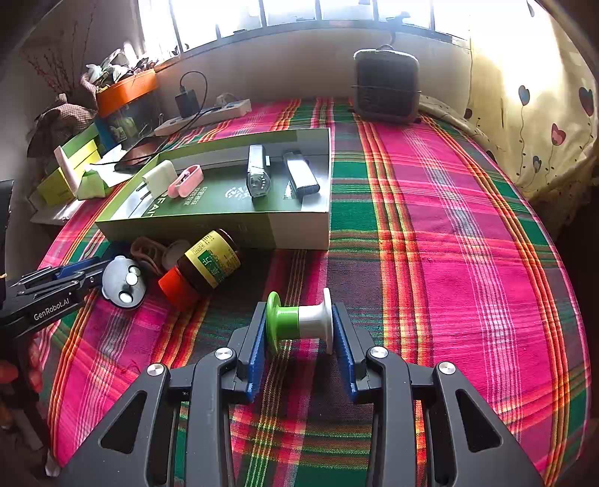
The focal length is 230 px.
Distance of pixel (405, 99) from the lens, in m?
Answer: The depth is 0.285 metres.
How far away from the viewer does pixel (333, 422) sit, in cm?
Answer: Somewhere near 9.1 centimetres.
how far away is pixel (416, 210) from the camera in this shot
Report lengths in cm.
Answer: Roughly 18.0 centimetres from the viewpoint.
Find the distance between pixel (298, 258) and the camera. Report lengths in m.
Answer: Approximately 0.161 metres.
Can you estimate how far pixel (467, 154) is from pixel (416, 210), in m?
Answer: About 0.197 metres, straight-line.
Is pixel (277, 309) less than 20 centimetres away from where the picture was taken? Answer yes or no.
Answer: yes
